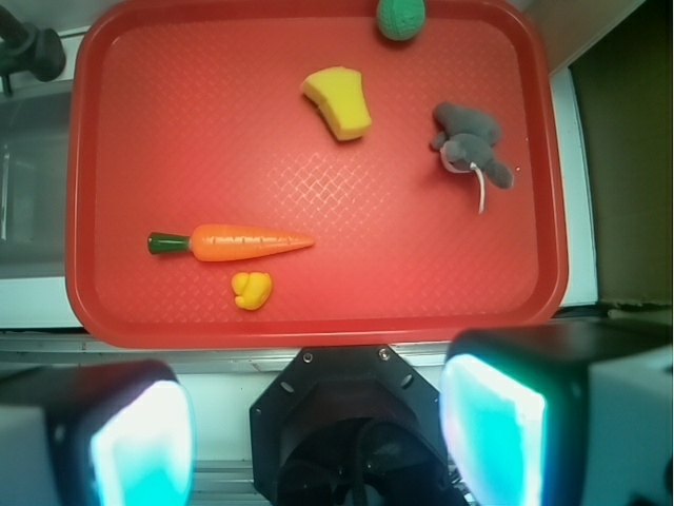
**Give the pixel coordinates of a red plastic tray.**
(317,315)

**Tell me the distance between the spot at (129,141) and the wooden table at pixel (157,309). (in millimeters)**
I don't see a wooden table.

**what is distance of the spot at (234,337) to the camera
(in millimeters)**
Close to 278 mm.

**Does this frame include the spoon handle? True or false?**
False

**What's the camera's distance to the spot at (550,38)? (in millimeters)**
Depth: 282 mm.

